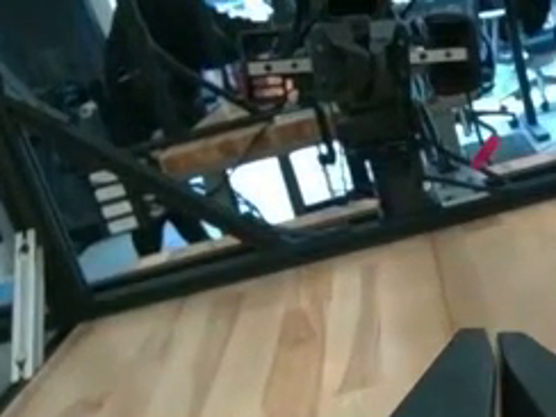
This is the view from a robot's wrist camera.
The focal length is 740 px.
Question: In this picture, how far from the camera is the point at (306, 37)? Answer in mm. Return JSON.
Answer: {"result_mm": 589}

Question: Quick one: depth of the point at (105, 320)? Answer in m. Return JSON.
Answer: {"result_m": 0.80}

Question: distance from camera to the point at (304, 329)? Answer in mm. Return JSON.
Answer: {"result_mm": 621}

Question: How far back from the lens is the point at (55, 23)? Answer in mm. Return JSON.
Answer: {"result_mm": 3585}

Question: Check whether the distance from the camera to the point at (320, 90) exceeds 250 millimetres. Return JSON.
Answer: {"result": true}

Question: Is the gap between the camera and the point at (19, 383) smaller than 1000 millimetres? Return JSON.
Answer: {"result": true}

